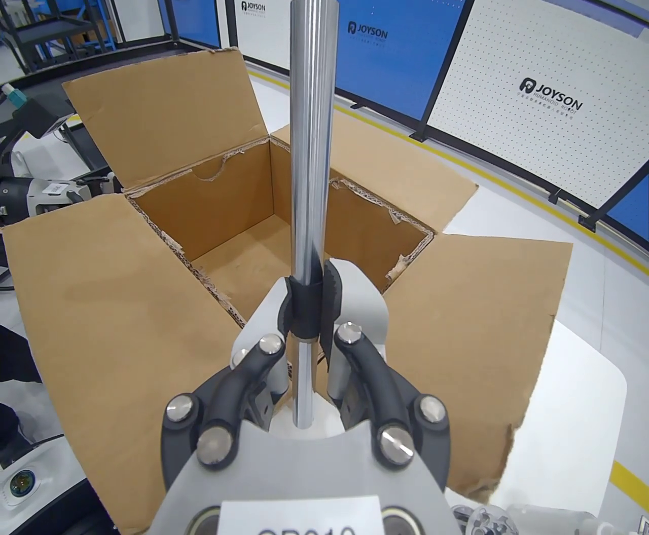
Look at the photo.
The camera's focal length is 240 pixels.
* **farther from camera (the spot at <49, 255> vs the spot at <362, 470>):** The spot at <49, 255>
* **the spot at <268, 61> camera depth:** 105 inches
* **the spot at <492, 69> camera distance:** 62 inches
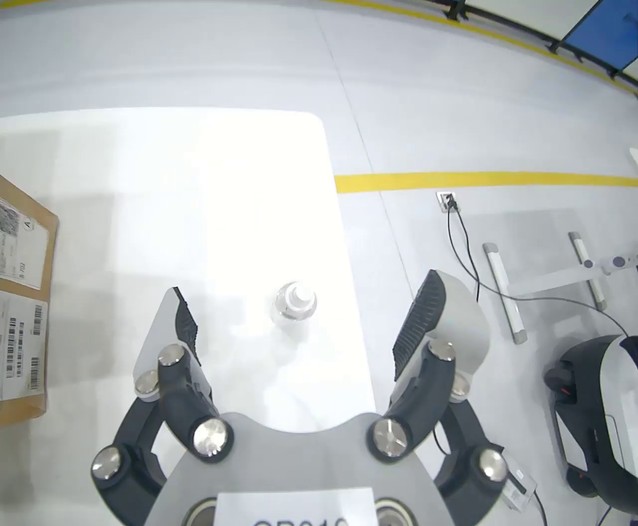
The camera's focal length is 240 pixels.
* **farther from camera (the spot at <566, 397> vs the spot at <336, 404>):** The spot at <566, 397>
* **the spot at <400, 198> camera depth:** 44 inches
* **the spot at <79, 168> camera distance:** 12 inches
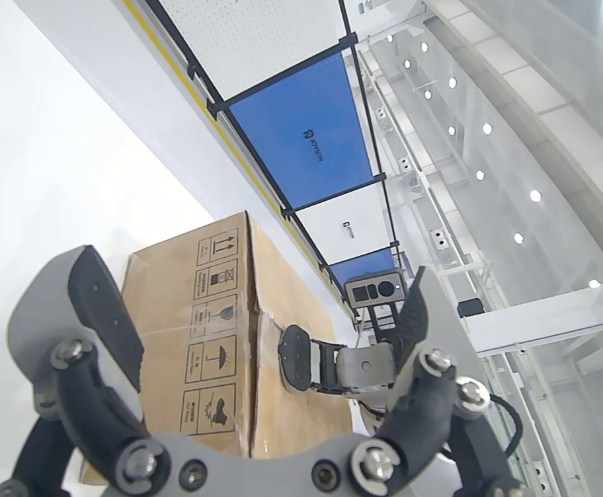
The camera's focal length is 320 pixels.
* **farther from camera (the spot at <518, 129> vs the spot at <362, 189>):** The spot at <518, 129>
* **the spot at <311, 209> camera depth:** 140 inches
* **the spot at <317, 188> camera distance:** 131 inches
